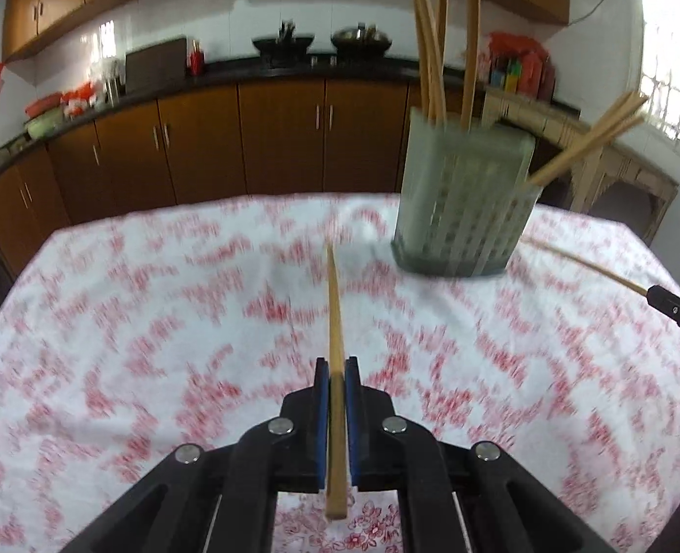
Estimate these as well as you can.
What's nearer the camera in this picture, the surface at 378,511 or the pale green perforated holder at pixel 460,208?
The surface at 378,511
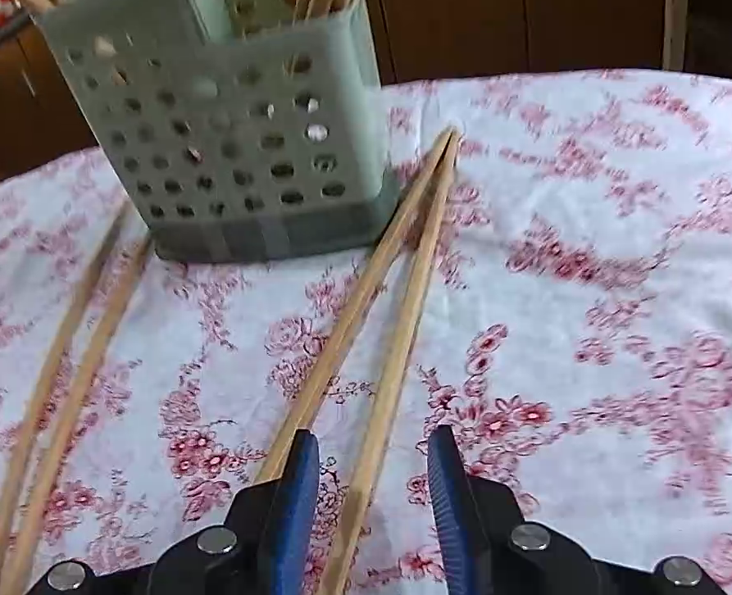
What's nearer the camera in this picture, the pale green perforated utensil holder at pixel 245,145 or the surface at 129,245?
The pale green perforated utensil holder at pixel 245,145
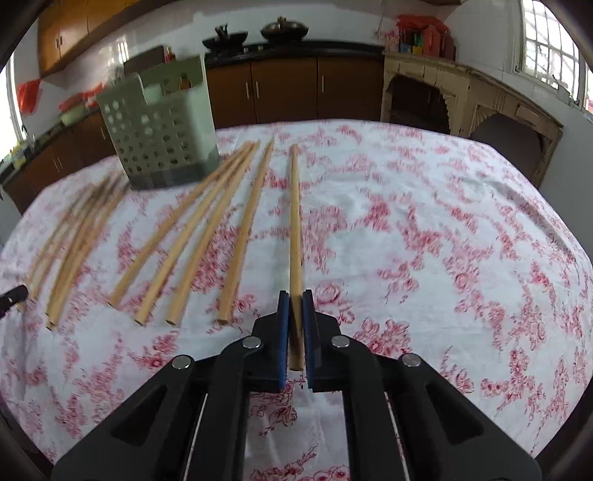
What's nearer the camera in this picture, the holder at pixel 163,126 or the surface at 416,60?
The holder at pixel 163,126
